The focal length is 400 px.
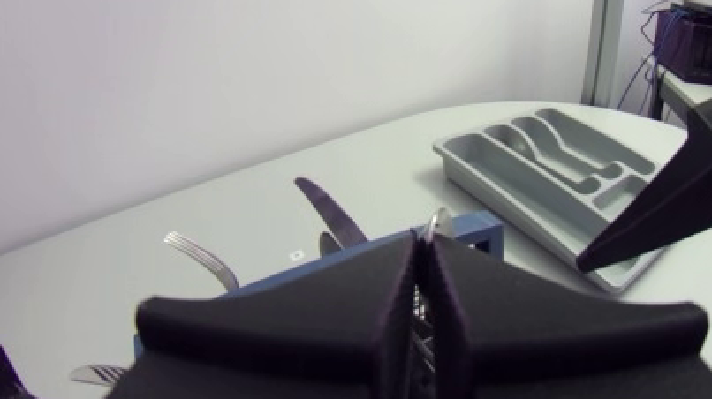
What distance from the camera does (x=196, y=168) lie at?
691 millimetres

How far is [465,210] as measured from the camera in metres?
0.555

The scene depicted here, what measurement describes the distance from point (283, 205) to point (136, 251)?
0.245 meters

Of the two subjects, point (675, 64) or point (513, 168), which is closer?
point (513, 168)

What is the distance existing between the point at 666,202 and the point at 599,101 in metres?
0.873

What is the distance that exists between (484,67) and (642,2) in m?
0.910

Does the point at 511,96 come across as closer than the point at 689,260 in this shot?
No

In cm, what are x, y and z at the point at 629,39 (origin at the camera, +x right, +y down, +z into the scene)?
(101.6, -57.7, 115.2)

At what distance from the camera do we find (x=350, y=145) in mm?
750

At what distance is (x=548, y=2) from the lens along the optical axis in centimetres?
91.5

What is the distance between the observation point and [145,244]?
554 millimetres

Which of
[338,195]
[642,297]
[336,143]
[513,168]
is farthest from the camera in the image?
[336,143]

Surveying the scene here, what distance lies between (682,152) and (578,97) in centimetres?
127.8

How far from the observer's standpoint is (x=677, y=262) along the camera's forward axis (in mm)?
397

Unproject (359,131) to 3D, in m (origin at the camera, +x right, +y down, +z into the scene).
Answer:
(0.006, -0.135, 0.794)

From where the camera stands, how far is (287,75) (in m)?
0.692

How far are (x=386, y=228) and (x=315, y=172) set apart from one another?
19.7cm

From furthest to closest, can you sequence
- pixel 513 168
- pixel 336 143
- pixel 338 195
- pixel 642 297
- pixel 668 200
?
pixel 336 143
pixel 338 195
pixel 513 168
pixel 642 297
pixel 668 200

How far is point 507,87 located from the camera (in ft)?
3.224

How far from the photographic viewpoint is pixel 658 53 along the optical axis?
1009 millimetres

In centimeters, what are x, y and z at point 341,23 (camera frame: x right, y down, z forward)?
(-3.3, -32.2, 69.1)

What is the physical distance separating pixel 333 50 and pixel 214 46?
0.224m

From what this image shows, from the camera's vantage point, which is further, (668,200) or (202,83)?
(202,83)
